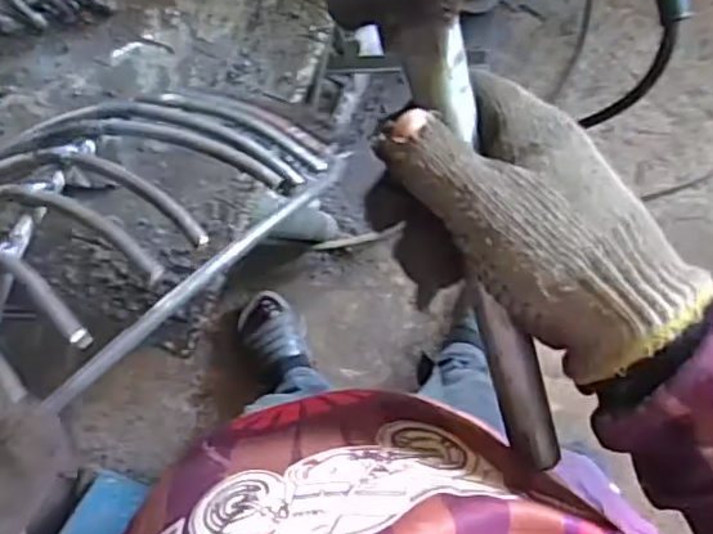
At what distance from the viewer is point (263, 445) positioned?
0.330 m

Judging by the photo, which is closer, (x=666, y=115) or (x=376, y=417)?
(x=376, y=417)

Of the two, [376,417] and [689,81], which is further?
[689,81]

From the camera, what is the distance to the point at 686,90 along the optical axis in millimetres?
1226

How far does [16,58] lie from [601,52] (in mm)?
1055

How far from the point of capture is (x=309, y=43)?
1.221 ft

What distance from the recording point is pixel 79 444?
1327mm

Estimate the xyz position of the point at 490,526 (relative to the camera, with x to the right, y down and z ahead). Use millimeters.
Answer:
(50, 98, 281)

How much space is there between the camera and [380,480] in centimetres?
29.5

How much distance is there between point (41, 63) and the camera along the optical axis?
0.385 meters

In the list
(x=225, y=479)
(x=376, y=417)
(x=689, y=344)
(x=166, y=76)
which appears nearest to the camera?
(x=689, y=344)

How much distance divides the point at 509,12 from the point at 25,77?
99.9 centimetres

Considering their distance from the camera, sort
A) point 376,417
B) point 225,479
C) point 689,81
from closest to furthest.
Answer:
1. point 225,479
2. point 376,417
3. point 689,81

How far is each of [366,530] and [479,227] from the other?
0.122 m

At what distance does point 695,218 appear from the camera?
1.236 metres

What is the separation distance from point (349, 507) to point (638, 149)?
1.104 meters

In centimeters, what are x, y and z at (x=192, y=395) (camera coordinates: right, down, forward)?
(-29.6, 23.1, 129.8)

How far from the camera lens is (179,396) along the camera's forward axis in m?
1.310

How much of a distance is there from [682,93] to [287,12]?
103.2cm

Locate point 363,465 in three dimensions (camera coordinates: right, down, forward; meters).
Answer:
(0.003, 0.082, 0.304)

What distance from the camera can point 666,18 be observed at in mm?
331

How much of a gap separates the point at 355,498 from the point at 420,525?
1.08 inches
